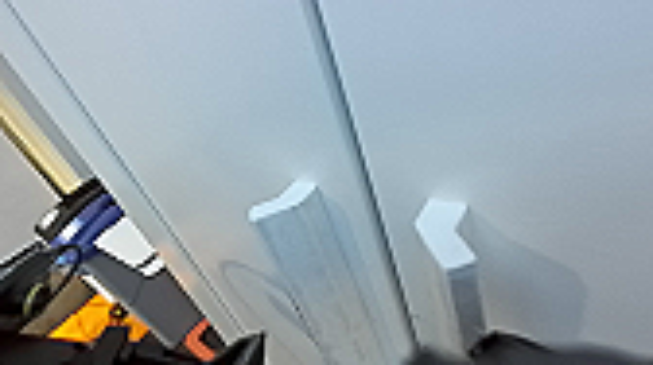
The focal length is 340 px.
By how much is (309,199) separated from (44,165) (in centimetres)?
200.4

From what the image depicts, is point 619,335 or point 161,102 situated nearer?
point 619,335

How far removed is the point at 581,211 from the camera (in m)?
0.100

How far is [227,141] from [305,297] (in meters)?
0.100

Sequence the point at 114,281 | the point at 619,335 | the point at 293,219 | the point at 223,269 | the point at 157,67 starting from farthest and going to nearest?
the point at 114,281 → the point at 223,269 → the point at 157,67 → the point at 293,219 → the point at 619,335

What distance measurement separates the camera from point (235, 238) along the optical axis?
0.280m

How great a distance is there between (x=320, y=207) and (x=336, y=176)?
0.021 m

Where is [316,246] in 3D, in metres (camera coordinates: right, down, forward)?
(0.000, 0.032, 0.176)

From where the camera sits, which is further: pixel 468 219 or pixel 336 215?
pixel 336 215

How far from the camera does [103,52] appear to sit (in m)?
0.234

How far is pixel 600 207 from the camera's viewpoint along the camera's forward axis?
0.096 m

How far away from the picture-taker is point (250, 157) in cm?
19.7

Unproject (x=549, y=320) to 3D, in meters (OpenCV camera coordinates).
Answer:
(0.089, 0.052, 0.130)

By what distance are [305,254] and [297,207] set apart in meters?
0.027

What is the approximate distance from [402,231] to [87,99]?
29.4cm

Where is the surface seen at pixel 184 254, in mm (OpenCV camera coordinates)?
(-156, 81, 398)

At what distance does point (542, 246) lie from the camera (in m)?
0.114

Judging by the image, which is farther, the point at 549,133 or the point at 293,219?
the point at 293,219

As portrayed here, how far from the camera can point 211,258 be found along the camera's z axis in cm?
34.5

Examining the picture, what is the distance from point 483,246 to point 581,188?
4.1 cm

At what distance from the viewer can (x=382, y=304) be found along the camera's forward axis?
0.655 feet

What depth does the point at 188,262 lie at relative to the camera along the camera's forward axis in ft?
1.342

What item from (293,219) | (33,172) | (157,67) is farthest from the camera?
(33,172)
